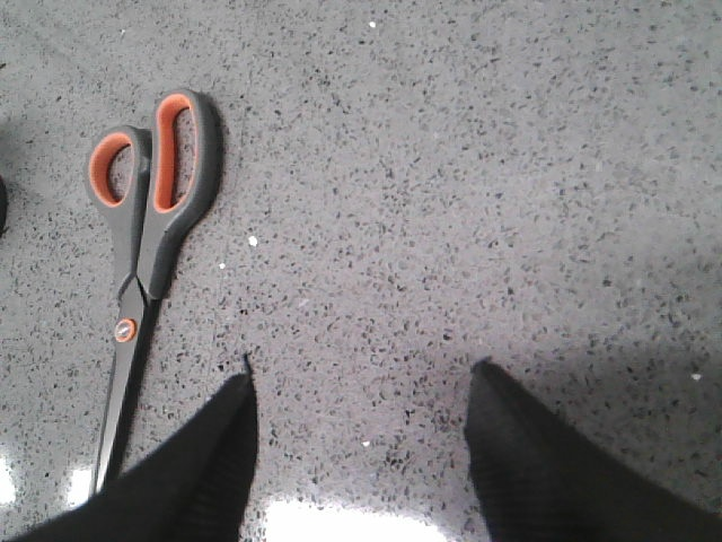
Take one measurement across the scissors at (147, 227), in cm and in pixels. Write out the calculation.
True size ≈ 16.4 cm
Edges: (126, 446), (160, 100)
Size in pixels = √((160 - 126)² + (446 - 100)²) = 348 px
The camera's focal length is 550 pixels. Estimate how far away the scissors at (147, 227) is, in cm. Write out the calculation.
Depth = focal length · true size / size in pixels = 550 · 16.4 / 348 = 25.9 cm
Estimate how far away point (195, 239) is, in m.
0.26
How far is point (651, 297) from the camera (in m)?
0.17
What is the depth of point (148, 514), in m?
0.07
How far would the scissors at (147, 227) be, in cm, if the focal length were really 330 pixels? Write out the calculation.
Depth = focal length · true size / size in pixels = 330 · 16.4 / 348 = 15.6 cm
